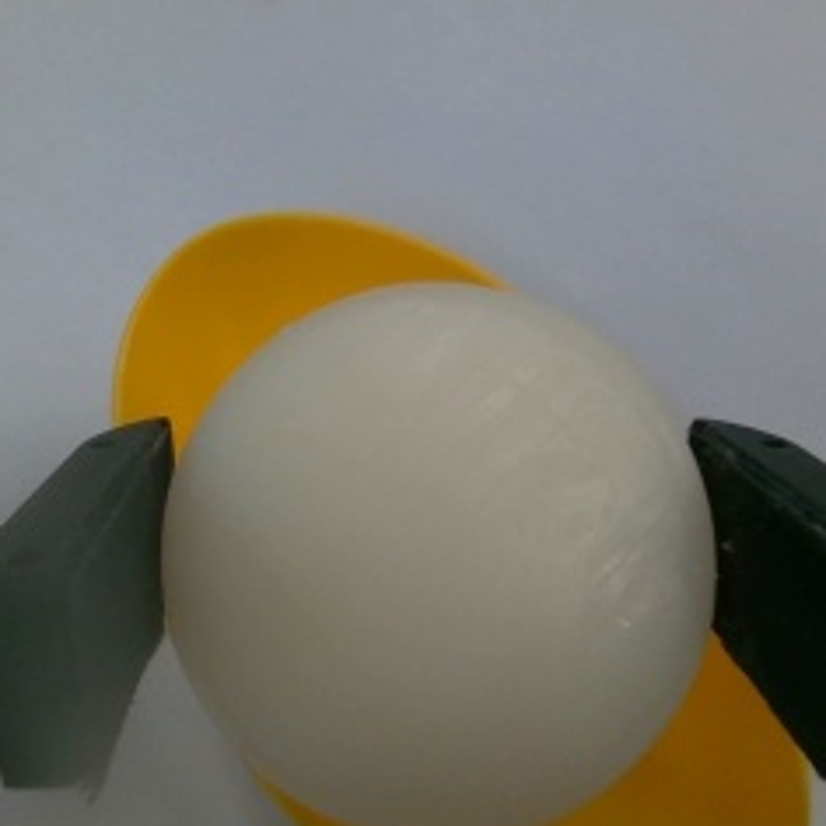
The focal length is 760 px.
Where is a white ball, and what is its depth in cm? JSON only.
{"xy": [439, 544], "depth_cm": 7.4}
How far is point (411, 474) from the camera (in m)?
0.076
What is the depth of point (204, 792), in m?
0.149
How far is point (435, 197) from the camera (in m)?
0.198
